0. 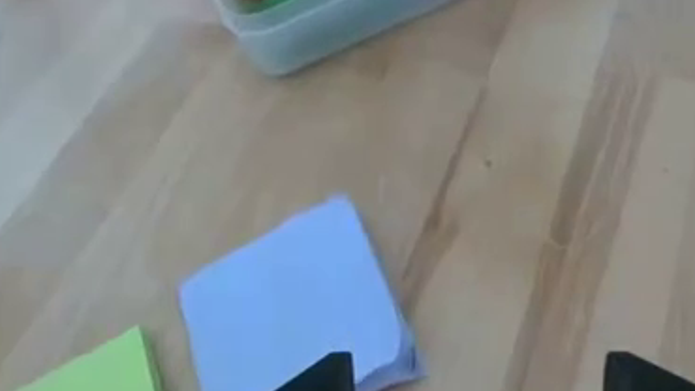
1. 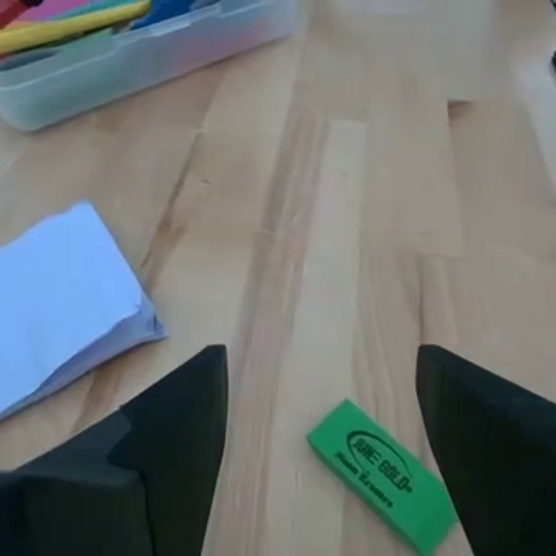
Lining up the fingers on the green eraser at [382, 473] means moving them 0.9 inches to the right and 2.1 inches down.
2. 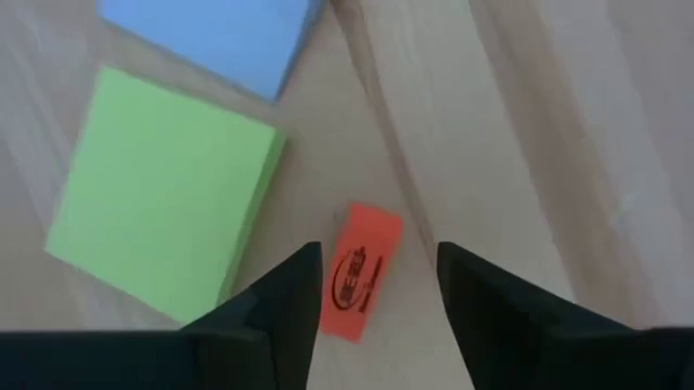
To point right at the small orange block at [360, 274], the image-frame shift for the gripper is down.
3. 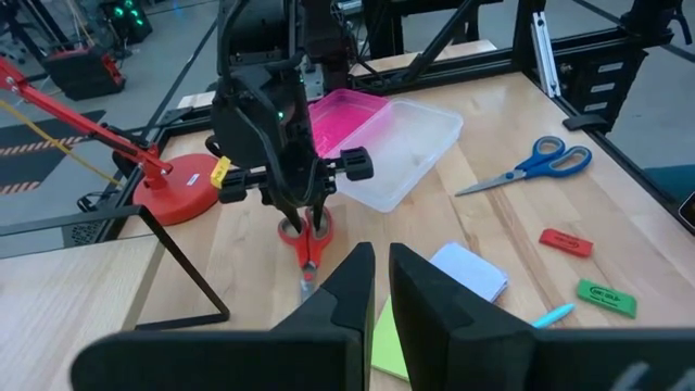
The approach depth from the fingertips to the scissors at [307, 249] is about 11.3 inches.
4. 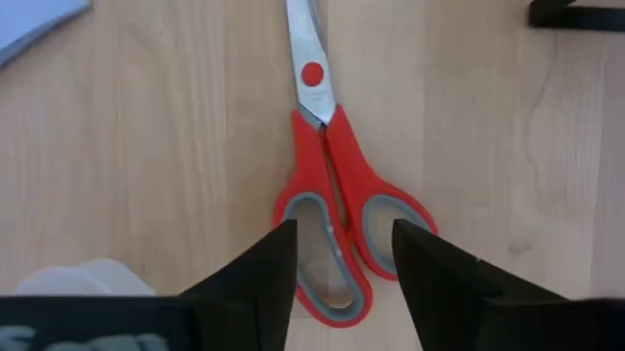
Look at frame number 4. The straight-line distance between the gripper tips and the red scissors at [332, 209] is 1.3 inches.
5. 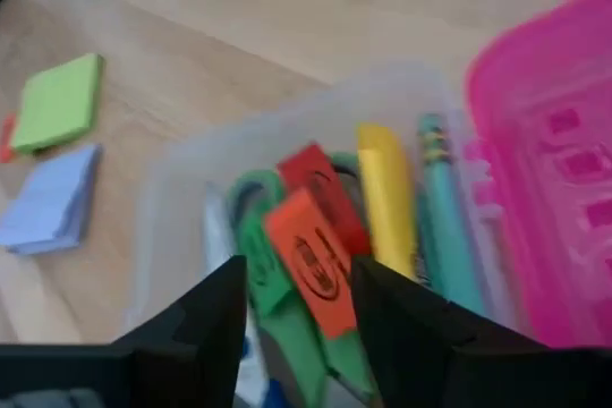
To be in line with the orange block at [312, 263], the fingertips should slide 0.3 inches to the right.
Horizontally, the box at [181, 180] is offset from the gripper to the left.
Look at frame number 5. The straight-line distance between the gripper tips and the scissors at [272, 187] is 2.3 inches.
